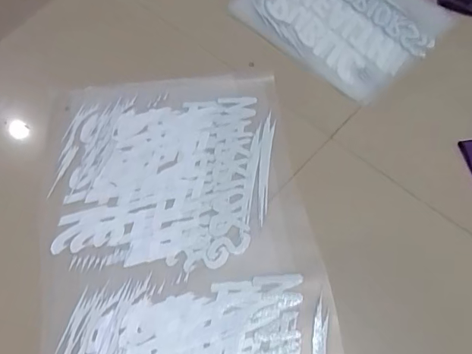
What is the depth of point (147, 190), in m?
0.612
